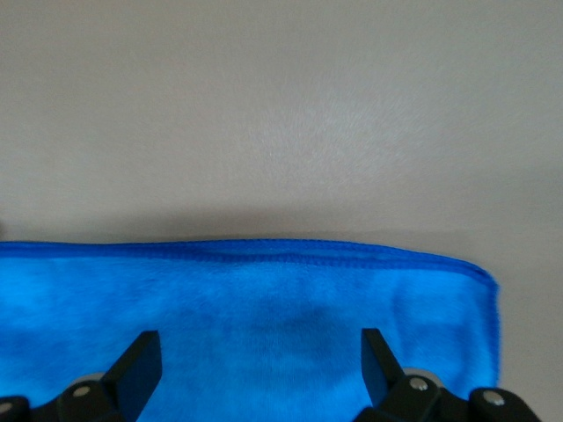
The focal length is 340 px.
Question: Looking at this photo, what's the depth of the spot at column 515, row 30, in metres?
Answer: The spot at column 515, row 30 sits about 0.194m away.

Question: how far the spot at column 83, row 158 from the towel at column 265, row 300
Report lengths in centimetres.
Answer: Estimated: 13.6cm.

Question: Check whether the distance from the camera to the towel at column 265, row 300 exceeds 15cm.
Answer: Yes

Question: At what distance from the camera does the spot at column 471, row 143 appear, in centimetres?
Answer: It's 20.0cm away.

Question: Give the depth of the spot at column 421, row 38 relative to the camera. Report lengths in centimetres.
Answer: Roughly 19.5cm.

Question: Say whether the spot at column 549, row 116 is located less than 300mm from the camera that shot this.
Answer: Yes

